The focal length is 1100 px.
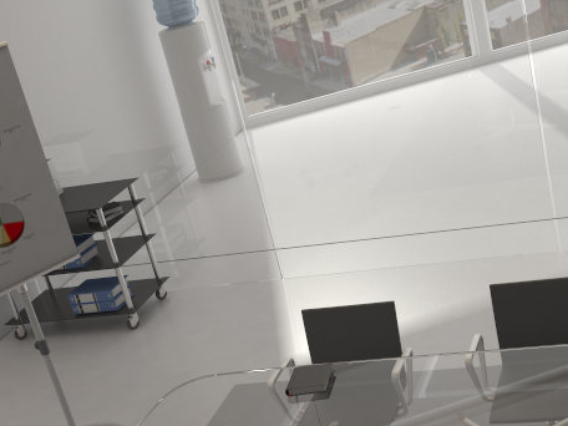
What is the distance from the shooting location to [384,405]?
398cm

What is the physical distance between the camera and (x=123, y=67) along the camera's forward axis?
730cm

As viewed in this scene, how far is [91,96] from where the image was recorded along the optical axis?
7.45m

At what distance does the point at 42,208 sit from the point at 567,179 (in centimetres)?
313

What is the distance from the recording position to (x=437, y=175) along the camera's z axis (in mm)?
6890

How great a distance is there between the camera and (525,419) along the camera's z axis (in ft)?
12.0

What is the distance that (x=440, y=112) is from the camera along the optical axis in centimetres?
674

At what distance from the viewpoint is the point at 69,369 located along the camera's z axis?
22.7 ft

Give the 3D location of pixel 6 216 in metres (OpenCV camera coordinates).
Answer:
(-1.26, 0.02, 5.25)

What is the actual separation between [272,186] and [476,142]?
138 cm

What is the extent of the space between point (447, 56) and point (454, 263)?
1328mm

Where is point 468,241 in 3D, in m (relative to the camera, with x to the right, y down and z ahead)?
(1.18, 0.18, 6.99)

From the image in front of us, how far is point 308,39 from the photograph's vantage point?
6.84 m

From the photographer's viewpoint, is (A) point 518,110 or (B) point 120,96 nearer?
(A) point 518,110

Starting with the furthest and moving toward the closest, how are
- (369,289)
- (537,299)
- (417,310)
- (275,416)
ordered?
(369,289), (417,310), (537,299), (275,416)

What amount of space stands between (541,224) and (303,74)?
1.74 metres

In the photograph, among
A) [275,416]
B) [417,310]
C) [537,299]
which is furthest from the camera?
[417,310]

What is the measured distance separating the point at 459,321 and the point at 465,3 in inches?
72.9

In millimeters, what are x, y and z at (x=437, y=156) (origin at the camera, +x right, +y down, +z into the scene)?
(954, -352, 6847)

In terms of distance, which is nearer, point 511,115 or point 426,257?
point 511,115

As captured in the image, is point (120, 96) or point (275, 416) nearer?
point (275, 416)

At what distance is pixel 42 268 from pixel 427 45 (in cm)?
266

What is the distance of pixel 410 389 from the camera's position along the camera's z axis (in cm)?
405
